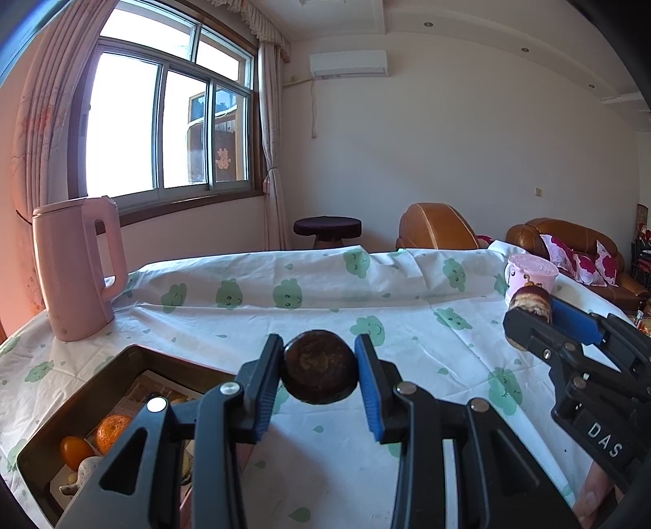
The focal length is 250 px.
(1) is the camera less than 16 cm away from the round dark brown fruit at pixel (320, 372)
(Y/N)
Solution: Y.
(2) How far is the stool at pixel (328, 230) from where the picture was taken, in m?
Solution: 2.025 m.
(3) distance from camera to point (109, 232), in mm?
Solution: 274 mm.
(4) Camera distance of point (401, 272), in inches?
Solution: 15.3 in.
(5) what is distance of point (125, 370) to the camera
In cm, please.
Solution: 18.4 cm.
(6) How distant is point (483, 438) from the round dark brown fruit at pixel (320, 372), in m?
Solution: 0.071 m.
